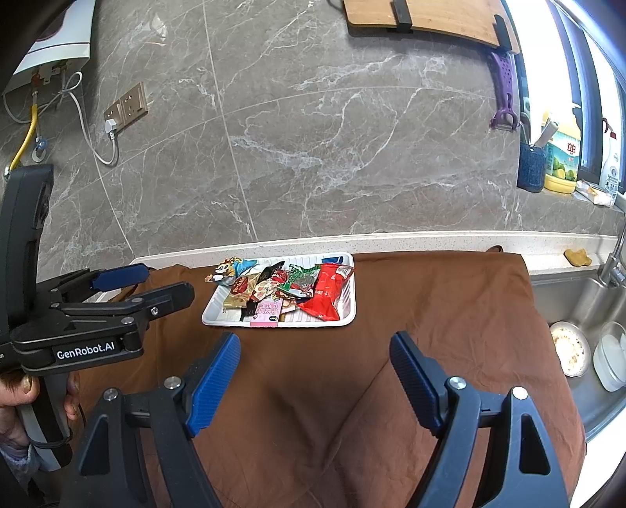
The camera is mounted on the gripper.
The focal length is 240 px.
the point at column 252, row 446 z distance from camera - 0.23 metres
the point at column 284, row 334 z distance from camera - 0.38 metres
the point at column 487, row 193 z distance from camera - 0.35 metres
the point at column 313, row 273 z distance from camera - 0.42 metres
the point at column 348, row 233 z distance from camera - 0.49 metres
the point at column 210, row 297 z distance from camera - 0.47 metres
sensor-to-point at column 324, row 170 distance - 0.41 metres
